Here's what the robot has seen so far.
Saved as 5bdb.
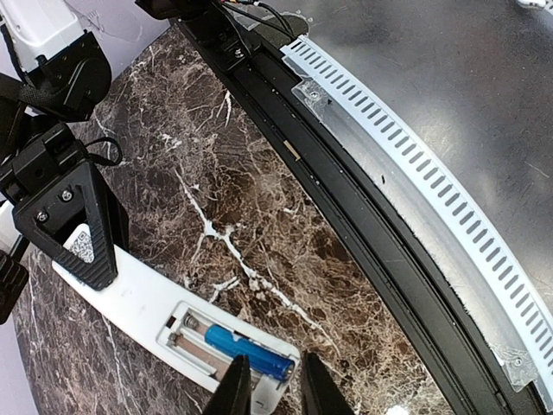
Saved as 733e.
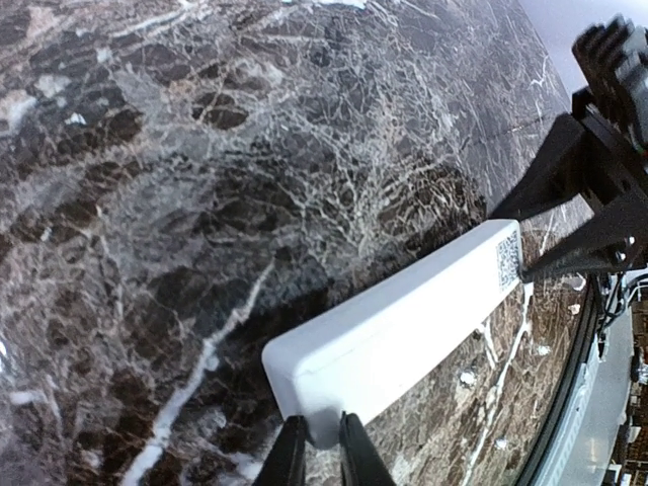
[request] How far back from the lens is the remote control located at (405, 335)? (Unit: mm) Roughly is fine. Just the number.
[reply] 108
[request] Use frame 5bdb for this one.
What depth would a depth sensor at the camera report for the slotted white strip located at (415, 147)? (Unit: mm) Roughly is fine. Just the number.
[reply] 266
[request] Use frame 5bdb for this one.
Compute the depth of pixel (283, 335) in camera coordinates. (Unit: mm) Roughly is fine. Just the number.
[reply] 271
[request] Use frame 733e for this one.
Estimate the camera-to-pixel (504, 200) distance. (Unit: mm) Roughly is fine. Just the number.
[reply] 173
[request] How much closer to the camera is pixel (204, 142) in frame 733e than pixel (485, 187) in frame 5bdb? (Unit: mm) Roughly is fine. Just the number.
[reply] 125
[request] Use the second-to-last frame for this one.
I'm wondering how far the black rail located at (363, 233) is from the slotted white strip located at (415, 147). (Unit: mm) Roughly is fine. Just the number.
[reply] 101
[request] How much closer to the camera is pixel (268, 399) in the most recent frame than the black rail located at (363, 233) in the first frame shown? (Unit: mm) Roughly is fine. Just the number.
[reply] 163
